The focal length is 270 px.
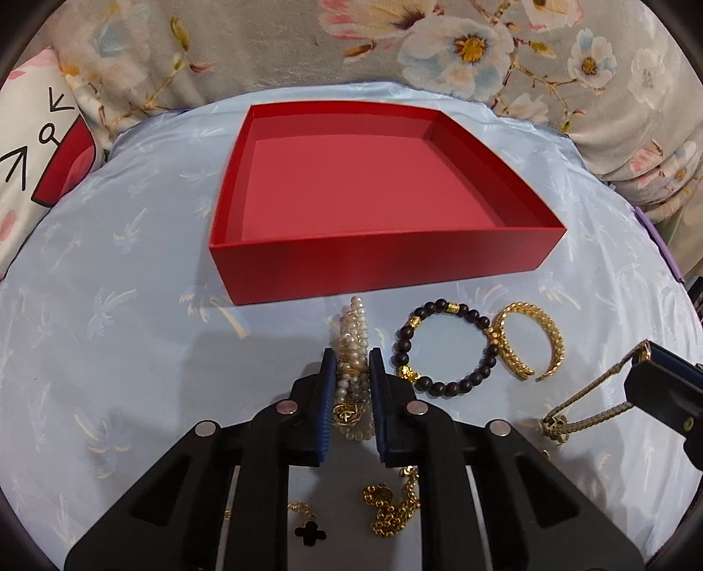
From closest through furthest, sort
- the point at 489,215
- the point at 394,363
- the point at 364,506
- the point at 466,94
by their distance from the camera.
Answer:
the point at 364,506
the point at 394,363
the point at 489,215
the point at 466,94

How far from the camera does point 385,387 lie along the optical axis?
9.0 cm

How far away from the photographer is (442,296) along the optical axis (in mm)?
168

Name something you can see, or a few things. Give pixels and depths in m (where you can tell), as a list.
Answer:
- gold bangle [527, 342]
- black clover pendant [309, 531]
- gold chain necklace [388, 507]
- open red box [378, 263]: 0.144 m
- pearl bracelet [352, 334]
- dark bead bracelet [443, 347]

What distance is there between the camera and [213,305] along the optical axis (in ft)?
0.480

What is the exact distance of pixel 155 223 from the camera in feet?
0.608

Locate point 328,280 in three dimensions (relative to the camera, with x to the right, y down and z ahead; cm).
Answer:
(-1.2, -0.2, 14.7)

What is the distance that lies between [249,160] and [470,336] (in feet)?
0.796

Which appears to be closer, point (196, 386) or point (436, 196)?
point (196, 386)

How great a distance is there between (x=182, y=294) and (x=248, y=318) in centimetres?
5.1

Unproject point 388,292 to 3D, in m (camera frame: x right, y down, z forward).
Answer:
(0.023, 0.005, 0.166)

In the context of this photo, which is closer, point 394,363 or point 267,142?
point 394,363

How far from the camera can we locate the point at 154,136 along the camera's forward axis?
0.256 metres

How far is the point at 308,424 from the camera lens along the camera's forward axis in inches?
2.94

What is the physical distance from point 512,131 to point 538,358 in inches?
16.93

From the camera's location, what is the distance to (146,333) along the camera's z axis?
0.418 ft

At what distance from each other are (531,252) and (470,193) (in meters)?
0.110

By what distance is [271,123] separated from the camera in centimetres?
26.7
